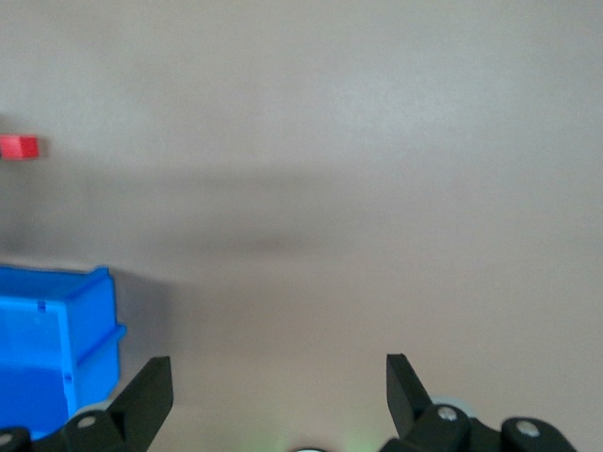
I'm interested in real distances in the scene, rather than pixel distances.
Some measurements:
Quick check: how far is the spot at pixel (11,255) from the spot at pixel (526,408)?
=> 997 millimeters.
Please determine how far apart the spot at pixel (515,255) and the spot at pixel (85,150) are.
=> 741 millimeters.
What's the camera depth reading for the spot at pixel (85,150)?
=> 616 millimeters.
